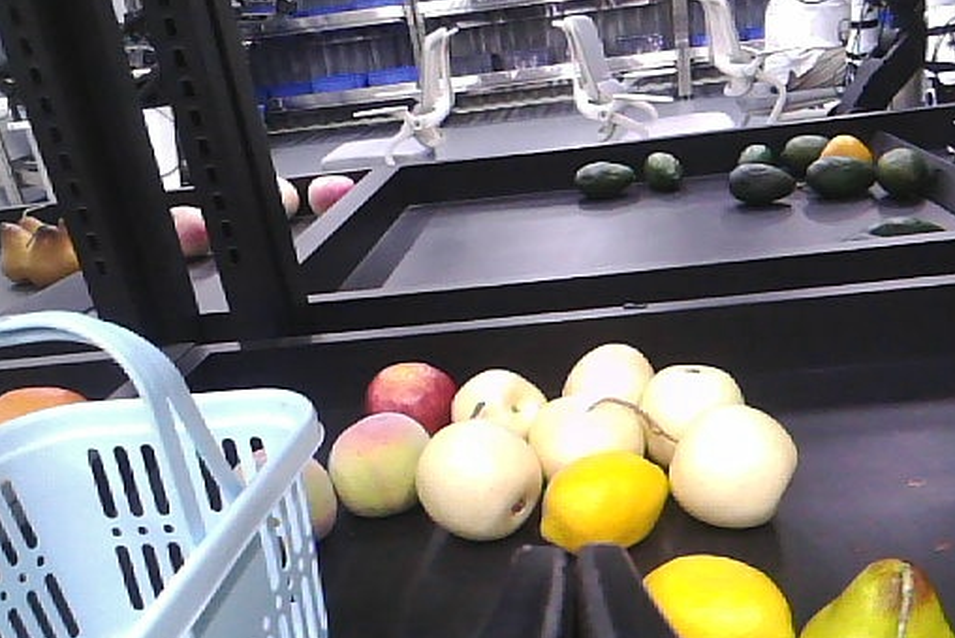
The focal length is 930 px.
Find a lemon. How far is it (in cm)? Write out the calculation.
Position in the image: (602, 497)
Edges: (543, 506), (669, 493)
Size in the image = √((669 - 543)² + (506 - 493)²) = 127 px
Actual size ≈ 8.3 cm
Depth = focal length · actual size / size in the image = 930 · 8.3 / 127 = 60.8 cm
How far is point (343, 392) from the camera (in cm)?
86.8
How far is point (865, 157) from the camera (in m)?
1.356
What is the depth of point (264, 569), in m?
0.453
